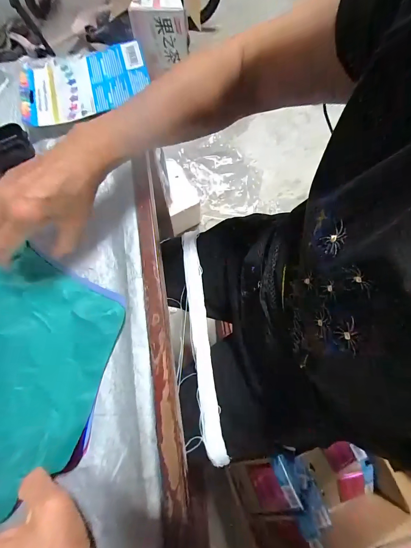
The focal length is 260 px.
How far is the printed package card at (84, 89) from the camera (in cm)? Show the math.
Endpoints: (20, 100), (149, 74)
True span ≈ 18.6 cm
Apparent span = sqrt((149 - 20)^2 + (100 - 74)^2) = 132 px
Depth = focal length * true span / apparent span = 260 * 18.6 / 132 = 36.6 cm
